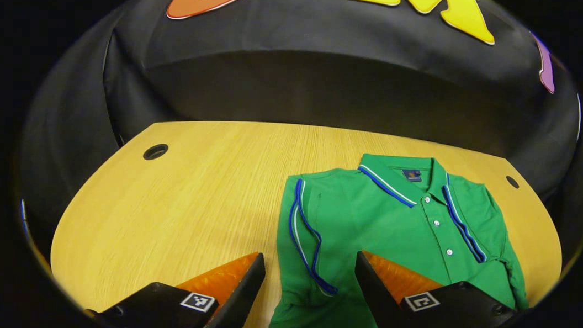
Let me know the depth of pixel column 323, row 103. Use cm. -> 27.1 cm.
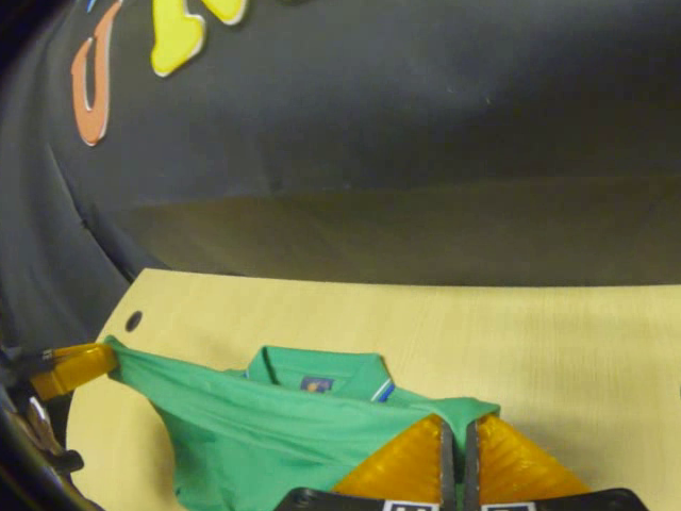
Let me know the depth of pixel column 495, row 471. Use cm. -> 7.7 cm.
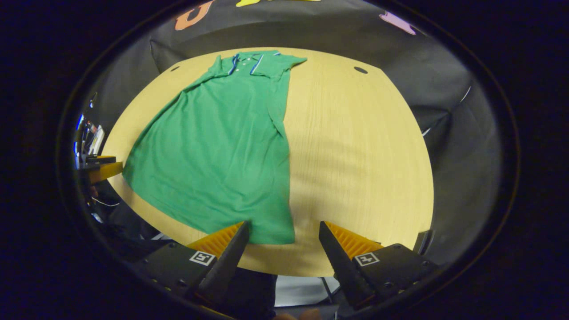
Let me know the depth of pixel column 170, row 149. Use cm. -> 18.5 cm.
